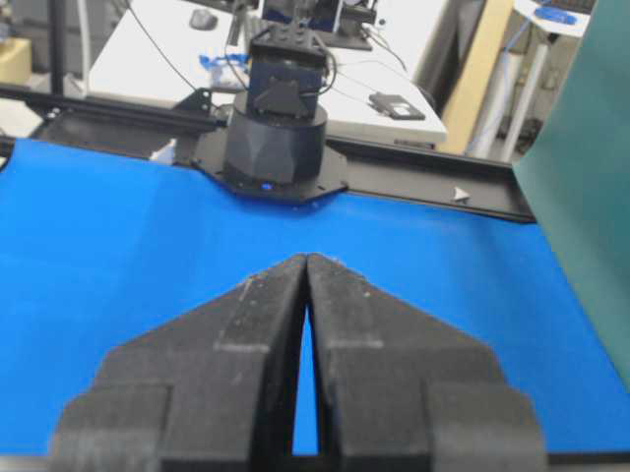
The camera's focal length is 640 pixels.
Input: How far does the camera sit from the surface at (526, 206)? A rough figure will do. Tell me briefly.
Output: Depth: 35 in.
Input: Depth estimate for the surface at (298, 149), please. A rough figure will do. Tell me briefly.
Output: Somewhere near 29 in.
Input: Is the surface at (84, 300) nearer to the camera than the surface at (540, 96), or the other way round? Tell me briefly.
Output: Should be the surface at (84, 300).
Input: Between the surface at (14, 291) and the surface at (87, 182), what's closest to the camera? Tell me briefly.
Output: Closer: the surface at (14, 291)
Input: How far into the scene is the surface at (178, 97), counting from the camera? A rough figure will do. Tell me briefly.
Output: It's about 40 in away.
